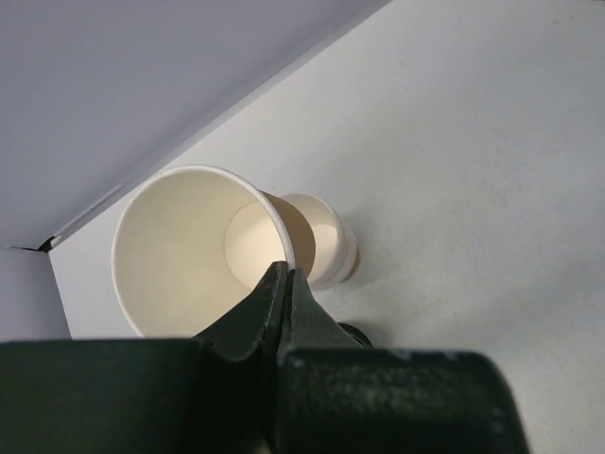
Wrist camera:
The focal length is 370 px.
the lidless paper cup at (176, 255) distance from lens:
193 millimetres
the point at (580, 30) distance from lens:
425 millimetres
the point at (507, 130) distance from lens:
434 millimetres
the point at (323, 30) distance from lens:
550 millimetres
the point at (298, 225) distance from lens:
173 millimetres
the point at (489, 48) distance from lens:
458 millimetres
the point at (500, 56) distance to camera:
451 millimetres
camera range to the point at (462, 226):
432 millimetres
